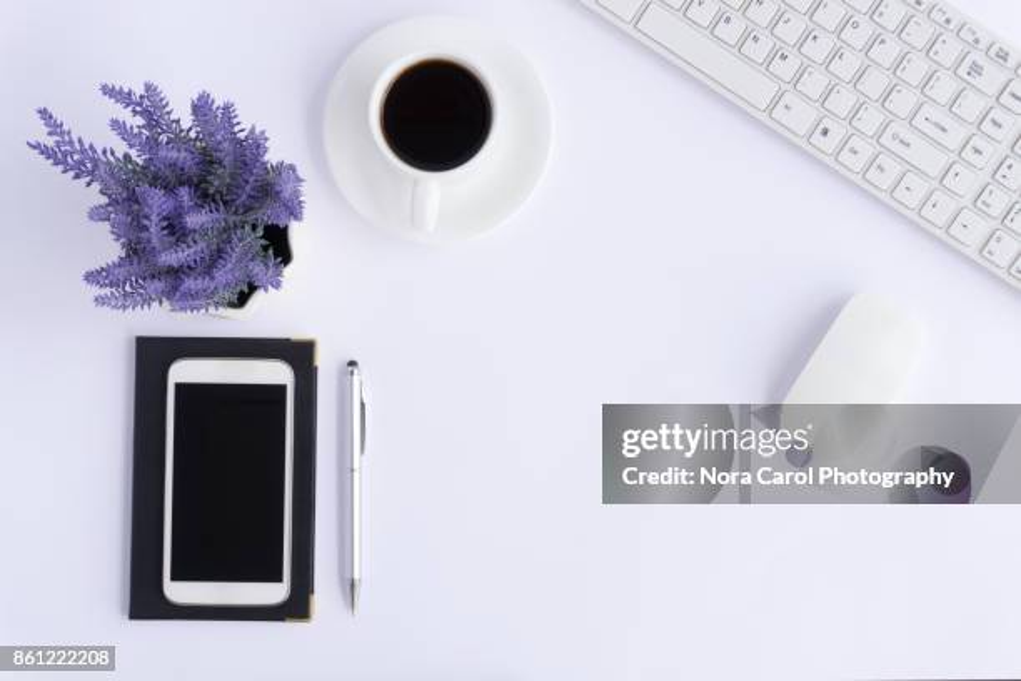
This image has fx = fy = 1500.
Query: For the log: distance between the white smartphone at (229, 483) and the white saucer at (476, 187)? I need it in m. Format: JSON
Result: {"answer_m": 0.226}
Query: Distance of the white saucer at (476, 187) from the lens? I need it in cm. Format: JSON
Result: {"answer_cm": 85.6}
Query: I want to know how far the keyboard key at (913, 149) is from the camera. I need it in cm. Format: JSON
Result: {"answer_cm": 87.4}
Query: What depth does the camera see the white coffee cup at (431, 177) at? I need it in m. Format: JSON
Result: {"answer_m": 0.814}
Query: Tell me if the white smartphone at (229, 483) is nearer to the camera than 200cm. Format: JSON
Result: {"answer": true}
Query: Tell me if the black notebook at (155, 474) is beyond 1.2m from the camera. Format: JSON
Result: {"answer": false}
